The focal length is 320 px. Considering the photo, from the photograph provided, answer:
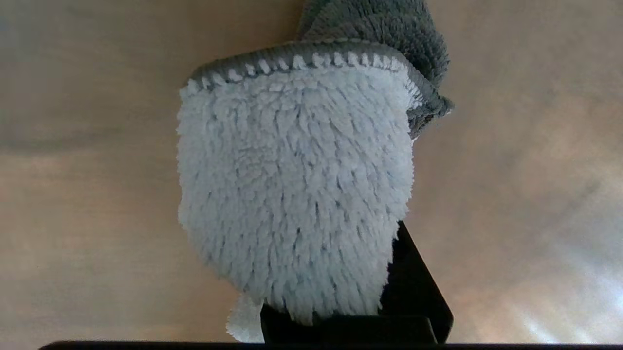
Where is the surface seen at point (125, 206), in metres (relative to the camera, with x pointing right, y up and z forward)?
(-0.098, -0.014, 0.165)

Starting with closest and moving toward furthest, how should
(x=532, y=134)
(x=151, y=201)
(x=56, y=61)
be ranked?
(x=56, y=61) < (x=151, y=201) < (x=532, y=134)

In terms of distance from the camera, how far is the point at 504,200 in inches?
10.12

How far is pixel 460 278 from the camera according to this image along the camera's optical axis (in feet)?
0.99

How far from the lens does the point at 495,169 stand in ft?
0.77

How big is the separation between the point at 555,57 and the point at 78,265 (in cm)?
30.8

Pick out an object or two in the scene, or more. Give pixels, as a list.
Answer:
- cloth (297, 194)

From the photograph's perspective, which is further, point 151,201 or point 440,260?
point 440,260

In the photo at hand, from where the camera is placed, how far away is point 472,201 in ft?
0.81

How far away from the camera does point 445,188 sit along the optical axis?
230mm

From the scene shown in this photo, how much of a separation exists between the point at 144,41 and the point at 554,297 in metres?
0.50

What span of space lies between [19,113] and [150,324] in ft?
0.53

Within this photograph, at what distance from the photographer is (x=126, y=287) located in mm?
197

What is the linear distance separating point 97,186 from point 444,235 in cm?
24.1

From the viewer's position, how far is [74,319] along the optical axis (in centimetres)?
20.0

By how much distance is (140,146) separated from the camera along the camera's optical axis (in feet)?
0.49

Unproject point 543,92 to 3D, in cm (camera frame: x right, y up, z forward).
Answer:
(15.3, 5.8, 20.7)

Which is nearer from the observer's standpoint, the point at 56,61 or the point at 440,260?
the point at 56,61
